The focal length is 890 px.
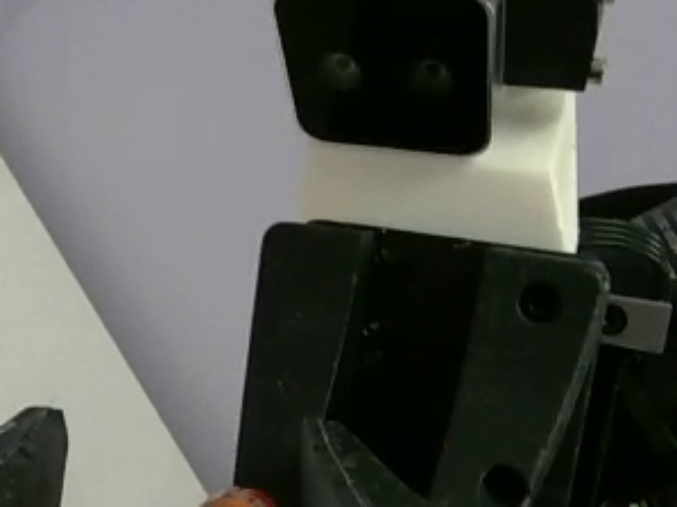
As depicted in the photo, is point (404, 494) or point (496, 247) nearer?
point (404, 494)

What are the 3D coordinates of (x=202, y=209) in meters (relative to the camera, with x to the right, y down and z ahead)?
(-0.129, -0.041, 0.838)

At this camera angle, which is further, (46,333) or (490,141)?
(46,333)

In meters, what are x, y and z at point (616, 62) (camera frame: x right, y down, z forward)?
(0.204, -0.140, 0.710)

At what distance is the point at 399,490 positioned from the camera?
107 mm

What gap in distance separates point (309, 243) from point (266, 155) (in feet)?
2.116

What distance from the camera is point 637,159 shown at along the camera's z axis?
27.95 inches

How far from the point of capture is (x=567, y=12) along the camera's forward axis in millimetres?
172

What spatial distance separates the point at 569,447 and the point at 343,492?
0.076 m

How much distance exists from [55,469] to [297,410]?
0.152ft

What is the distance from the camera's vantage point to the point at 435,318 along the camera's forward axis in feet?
0.570

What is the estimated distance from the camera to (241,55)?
0.812 meters

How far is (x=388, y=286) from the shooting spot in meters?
0.179

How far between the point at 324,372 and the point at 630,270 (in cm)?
10.6

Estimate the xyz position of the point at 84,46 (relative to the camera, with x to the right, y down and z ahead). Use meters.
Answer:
(-0.249, -0.203, 0.867)

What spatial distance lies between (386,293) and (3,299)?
24.76 inches

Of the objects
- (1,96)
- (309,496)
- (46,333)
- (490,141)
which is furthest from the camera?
(1,96)

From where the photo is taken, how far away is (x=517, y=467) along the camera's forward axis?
6.00 inches

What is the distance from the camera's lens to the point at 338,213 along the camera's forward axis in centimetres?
19.5

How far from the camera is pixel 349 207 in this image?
19.5 cm

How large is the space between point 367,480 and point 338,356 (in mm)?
57

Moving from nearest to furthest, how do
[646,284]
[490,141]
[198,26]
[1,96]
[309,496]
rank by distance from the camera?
[309,496] < [490,141] < [646,284] < [198,26] < [1,96]

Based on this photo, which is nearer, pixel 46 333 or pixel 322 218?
pixel 322 218
